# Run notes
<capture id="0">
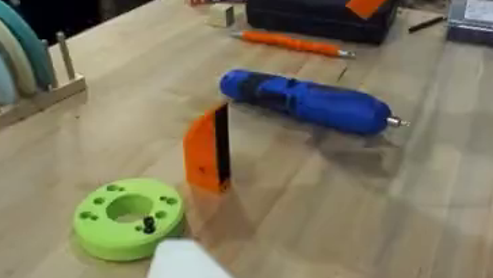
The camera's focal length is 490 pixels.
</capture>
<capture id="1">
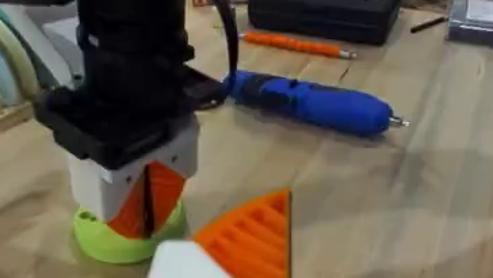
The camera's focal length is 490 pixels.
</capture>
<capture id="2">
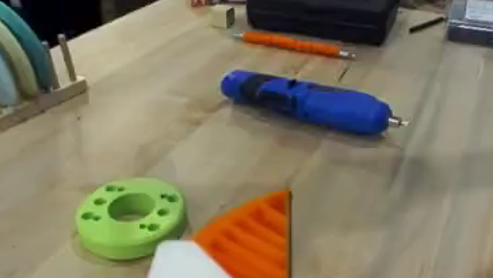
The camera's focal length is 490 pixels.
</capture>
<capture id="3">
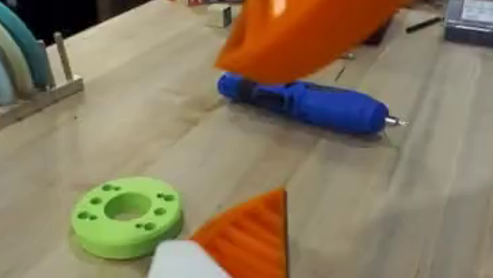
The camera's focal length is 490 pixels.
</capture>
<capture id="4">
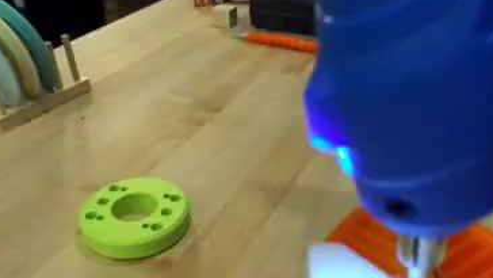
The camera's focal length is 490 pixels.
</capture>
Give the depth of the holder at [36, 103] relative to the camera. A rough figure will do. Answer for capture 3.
60 centimetres from the camera.
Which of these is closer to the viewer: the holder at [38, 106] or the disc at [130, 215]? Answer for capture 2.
The disc, I think.
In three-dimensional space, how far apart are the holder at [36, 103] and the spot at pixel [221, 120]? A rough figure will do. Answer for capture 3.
Just about 21 centimetres.
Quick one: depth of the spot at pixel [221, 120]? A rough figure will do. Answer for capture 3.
The depth is 58 centimetres.
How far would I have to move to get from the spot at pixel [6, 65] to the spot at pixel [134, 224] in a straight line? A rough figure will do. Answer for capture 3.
Best guess: 27 centimetres.
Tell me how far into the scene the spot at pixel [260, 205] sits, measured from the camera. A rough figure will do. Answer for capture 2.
The camera is 17 centimetres from the spot at pixel [260, 205].
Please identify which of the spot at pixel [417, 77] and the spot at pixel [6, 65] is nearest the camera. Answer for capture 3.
The spot at pixel [6, 65], by the look of it.
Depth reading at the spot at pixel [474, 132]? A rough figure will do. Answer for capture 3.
56 centimetres.
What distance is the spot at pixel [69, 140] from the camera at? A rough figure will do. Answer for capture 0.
It's roughly 55 centimetres from the lens.
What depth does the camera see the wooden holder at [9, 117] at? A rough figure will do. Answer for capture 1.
58 centimetres.
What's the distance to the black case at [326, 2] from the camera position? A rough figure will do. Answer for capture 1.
Maybe 78 centimetres.
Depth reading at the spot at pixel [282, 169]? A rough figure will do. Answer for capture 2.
50 centimetres from the camera.
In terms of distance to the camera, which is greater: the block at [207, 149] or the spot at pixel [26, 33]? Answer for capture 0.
The spot at pixel [26, 33] is deeper.
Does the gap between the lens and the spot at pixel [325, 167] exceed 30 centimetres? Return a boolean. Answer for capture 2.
true
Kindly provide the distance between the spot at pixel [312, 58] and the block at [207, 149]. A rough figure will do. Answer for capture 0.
Close to 34 centimetres.
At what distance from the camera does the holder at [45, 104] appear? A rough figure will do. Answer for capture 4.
I'd say 60 centimetres.
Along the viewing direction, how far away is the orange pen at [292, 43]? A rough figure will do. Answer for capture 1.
Around 76 centimetres.
